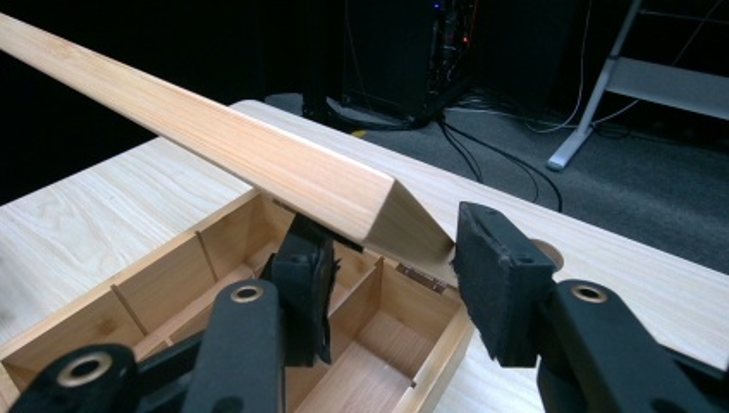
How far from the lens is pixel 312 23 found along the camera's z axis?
1604 mm

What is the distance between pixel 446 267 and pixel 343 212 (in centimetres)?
4.7

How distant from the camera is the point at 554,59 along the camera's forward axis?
68.10 inches

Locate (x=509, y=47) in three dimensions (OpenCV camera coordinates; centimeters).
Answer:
(73.5, -79.9, 187.3)

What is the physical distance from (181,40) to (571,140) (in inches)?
63.76

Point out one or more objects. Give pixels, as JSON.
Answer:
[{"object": "raised lid", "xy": [260, 164]}]

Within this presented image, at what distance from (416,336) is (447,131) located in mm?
1615

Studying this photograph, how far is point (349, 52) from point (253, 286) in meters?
1.874

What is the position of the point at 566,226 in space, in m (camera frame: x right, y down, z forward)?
(0.231, 0.023, 0.425)

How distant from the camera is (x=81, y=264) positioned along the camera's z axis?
381 mm

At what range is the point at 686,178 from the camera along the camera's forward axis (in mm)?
1524

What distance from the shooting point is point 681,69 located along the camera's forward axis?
55.19 inches

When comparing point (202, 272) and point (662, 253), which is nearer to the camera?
point (202, 272)

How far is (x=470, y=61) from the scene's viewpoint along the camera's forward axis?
6.724 feet

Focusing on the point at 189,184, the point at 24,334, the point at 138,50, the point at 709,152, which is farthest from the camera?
the point at 709,152

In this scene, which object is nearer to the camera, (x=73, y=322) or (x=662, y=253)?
(x=73, y=322)

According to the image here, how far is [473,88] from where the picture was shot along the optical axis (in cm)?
213.7

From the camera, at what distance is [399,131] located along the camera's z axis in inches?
71.74
